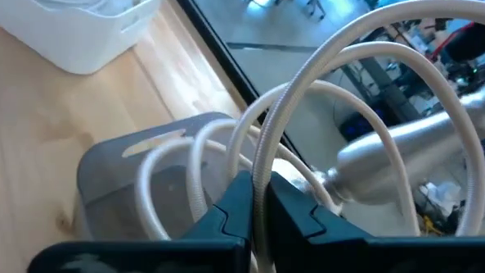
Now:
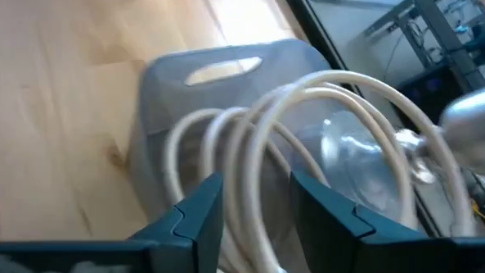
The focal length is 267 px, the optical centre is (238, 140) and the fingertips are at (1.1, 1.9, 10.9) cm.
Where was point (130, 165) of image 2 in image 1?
[76, 228]
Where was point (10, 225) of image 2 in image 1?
out of view
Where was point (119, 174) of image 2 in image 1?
[66, 238]
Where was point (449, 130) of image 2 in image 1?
[339, 171]
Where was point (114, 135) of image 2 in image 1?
[62, 202]
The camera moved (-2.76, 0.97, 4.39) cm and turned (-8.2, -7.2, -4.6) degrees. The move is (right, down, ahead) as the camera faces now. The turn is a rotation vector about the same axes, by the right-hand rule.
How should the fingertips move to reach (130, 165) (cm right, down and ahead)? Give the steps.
In image 1: (76, 228)
Lens distortion: small, but the point shifts too little to triangulate reliably
Depth by eye: about 17.2 cm
Right of the camera = (x - centre x) * depth / focal length = (130 - 238) * 17.2 / 267 = -7.0 cm
Down from the camera = (y - centre y) * depth / focal length = (165 - 140) * 17.2 / 267 = 1.6 cm
Offset = (right, down, depth) - fingertips = (-7.0, 1.6, 17.2) - (1.1, 1.9, 10.9) = (-8.1, -0.3, 6.3) cm
Would the fingertips close on that exact spot? no
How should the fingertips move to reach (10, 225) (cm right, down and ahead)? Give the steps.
In image 1: out of view, so can't triangulate
Depth by eye: about 13.1 cm
Right of the camera = (x - centre x) * depth / focal length = (10 - 238) * 13.1 / 267 = -11.2 cm
Down from the camera = (y - centre y) * depth / focal length = (225 - 140) * 13.1 / 267 = 4.2 cm
Offset = (right, down, depth) - fingertips = (-11.2, 4.2, 13.1) - (1.1, 1.9, 10.9) = (-12.3, 2.3, 2.2) cm
Would the fingertips close on that exact spot? no
